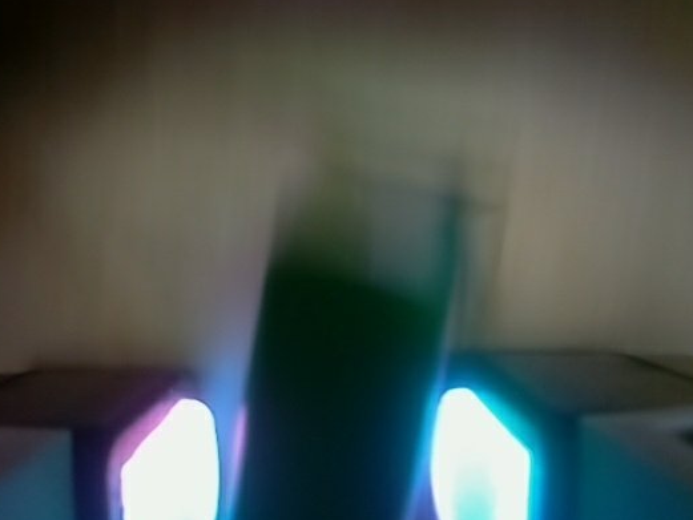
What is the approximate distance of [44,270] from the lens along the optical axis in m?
0.064

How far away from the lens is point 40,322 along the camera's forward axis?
65mm

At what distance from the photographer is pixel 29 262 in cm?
6.4

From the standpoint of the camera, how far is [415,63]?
2.55 inches

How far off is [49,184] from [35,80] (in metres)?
0.016

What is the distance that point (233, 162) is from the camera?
6.5 centimetres

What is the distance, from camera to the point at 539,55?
0.065 metres

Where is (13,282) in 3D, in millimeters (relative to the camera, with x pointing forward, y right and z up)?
(64, -53, -4)

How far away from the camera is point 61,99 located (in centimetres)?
6.1

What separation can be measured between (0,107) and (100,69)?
18 mm

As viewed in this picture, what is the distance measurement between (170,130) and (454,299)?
0.051 metres

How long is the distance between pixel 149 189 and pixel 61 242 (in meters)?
0.017

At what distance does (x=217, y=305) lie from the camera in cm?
6.8

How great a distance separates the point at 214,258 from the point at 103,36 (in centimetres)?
3.8

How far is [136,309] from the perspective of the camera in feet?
0.217

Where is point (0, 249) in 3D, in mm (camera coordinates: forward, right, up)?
(63, -55, 2)

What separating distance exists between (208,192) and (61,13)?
0.118 feet

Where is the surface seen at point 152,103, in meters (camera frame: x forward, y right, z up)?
(0.062, -0.029, 0.024)
